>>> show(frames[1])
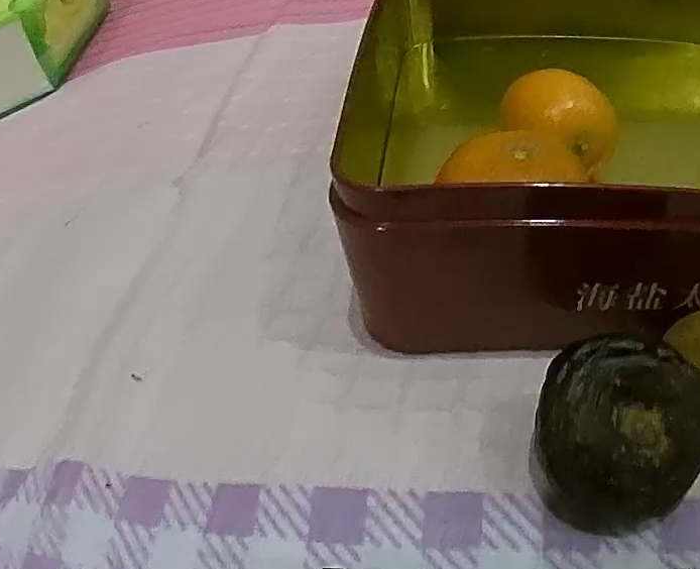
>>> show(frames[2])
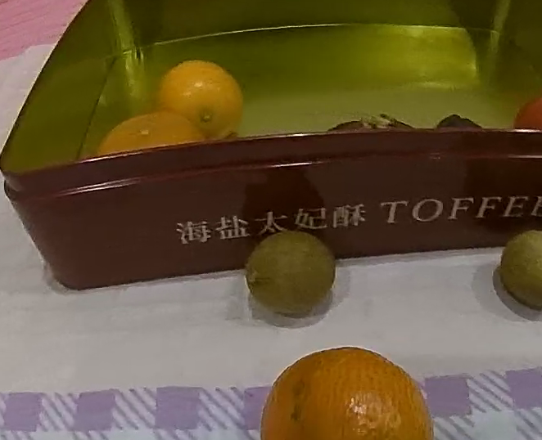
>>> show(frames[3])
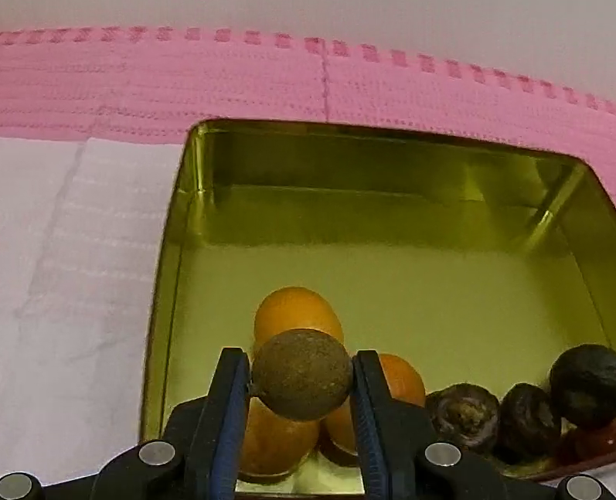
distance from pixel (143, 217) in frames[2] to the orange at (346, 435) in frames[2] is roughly 8.6 centimeters
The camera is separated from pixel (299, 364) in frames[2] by 10.5 centimeters.
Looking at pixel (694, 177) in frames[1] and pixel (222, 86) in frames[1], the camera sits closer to pixel (694, 177) in frames[1].
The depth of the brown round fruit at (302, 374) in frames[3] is 10.9 centimeters.
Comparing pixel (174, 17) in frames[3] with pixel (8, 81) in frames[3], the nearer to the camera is pixel (8, 81) in frames[3].
